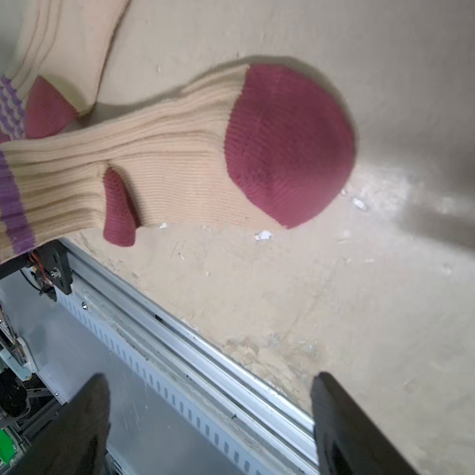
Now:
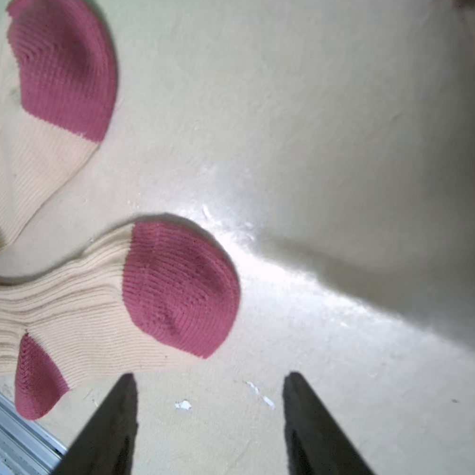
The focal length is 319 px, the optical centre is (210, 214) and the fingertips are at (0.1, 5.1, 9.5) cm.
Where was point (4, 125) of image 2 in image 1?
out of view
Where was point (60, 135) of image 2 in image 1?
out of view
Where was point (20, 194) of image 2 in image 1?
[89, 28]
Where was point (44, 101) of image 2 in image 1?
out of view
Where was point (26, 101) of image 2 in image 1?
out of view
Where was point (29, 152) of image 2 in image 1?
out of view
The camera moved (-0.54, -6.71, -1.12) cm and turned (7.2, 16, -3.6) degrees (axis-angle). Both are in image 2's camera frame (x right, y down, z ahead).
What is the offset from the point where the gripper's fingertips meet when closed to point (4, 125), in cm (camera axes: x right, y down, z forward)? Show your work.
Match in image 1: out of view, so can't triangulate
Estimated depth ≈ 16.4 cm
Right of the camera ≈ -10.6 cm
Down from the camera ≈ -4.3 cm
From the fingertips = (right, down, depth) − fingertips = (-10.6, -4.3, 16.4) − (0.1, 5.1, 9.5) = (-10.7, -9.4, 6.9) cm
Between the fingers? no
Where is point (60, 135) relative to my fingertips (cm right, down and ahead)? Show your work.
Match in image 1: out of view, so can't triangulate
Estimated depth ≈ 14.5 cm
Right of the camera ≈ -6.8 cm
Down from the camera ≈ -3.3 cm
From the fingertips = (right, down, depth) − fingertips = (-6.8, -3.3, 14.5) − (0.1, 5.1, 9.5) = (-6.9, -8.4, 5.0) cm
Between the fingers? no
